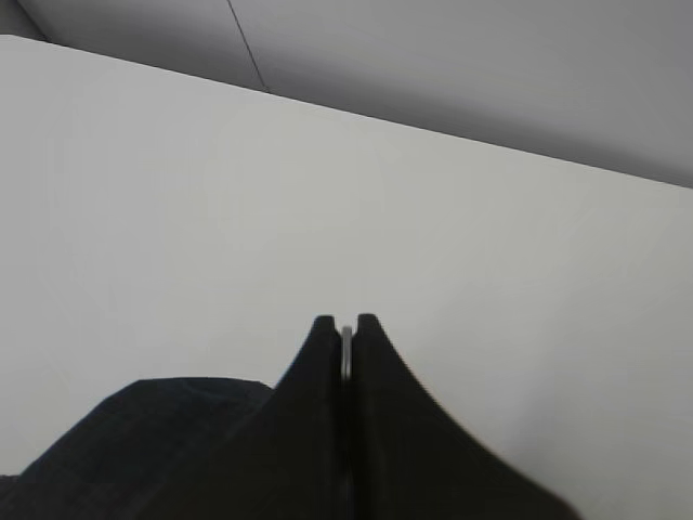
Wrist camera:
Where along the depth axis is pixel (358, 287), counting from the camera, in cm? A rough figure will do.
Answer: 35 centimetres
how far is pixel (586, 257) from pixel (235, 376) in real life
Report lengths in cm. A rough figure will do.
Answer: 23 centimetres
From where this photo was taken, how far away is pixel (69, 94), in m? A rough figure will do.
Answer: 0.52 metres
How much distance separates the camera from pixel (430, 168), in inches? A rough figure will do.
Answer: 15 inches
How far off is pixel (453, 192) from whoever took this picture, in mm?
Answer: 378 millimetres
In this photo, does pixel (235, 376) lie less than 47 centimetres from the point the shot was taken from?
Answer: Yes
